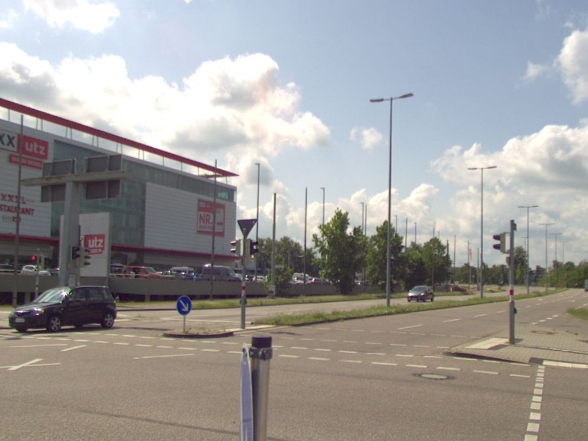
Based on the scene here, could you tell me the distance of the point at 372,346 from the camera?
15.8 metres

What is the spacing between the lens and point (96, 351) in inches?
525

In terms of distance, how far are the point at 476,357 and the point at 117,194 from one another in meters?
15.8

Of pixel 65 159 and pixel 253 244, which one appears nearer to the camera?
pixel 253 244

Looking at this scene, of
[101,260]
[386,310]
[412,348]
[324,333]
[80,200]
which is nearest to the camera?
[412,348]

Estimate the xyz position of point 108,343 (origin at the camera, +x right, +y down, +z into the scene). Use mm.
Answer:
(-4845, 3136, 15227)

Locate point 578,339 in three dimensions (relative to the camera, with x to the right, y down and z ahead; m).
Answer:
(9.32, 3.80, 19.43)

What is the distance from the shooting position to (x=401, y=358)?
13250 mm

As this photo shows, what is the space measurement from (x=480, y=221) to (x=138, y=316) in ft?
119

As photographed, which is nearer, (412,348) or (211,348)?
(211,348)

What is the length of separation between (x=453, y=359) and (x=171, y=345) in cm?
702

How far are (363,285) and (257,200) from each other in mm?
19671

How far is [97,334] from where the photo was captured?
59.4 ft

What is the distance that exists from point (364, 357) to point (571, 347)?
705 cm

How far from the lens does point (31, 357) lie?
38.5ft

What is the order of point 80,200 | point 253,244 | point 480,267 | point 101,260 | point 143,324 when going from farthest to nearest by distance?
1. point 480,267
2. point 101,260
3. point 80,200
4. point 143,324
5. point 253,244

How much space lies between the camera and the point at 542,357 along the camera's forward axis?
13924 mm

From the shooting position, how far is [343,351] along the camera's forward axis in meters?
14.6

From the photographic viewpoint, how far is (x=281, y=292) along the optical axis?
194 feet

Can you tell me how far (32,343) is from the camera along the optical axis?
48.3 ft

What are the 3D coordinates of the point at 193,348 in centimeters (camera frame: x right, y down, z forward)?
(-244, 305, 1427)

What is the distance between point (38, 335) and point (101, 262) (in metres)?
22.3

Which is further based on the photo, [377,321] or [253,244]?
[377,321]
